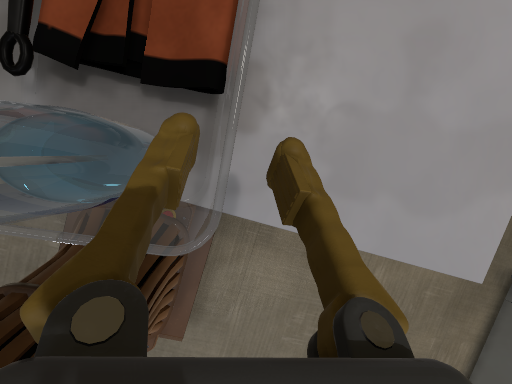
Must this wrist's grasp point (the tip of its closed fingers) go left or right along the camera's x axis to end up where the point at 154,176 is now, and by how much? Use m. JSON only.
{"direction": "left", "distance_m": 0.024}

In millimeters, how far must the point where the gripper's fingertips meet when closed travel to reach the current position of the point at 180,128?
32

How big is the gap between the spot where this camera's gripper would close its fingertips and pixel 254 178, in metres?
0.104

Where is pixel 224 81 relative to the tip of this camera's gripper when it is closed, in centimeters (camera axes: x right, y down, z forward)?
(-1.3, -6.3, 6.1)

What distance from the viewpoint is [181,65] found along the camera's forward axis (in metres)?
0.190

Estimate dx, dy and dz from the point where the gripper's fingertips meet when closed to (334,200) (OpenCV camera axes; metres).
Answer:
(0.086, 0.029, 0.115)

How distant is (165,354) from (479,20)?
130.4 cm

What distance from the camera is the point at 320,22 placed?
0.223m

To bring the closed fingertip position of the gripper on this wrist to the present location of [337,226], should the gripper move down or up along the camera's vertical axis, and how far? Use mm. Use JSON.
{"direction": "down", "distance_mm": 34}

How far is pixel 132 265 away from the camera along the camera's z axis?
0.067 metres

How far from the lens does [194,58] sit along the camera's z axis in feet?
0.617

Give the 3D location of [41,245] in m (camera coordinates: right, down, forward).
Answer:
(-0.786, 0.196, 0.943)

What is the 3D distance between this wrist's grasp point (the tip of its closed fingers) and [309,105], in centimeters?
12.9

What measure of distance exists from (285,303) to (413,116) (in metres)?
1.002

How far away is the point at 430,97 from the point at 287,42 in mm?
146

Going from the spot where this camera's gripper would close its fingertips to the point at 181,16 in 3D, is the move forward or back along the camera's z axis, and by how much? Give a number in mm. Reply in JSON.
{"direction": "forward", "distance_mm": 54}

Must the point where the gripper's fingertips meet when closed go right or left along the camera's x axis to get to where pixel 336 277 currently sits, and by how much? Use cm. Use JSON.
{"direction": "right", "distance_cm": 3.6}

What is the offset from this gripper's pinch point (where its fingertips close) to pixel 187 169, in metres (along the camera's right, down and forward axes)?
(-0.020, 0.011, -0.020)

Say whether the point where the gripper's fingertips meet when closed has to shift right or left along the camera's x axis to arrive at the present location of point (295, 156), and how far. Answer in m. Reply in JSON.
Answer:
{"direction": "right", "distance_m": 0.030}

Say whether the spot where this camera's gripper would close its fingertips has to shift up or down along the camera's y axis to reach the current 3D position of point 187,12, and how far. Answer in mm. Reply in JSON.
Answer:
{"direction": "up", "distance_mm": 110}
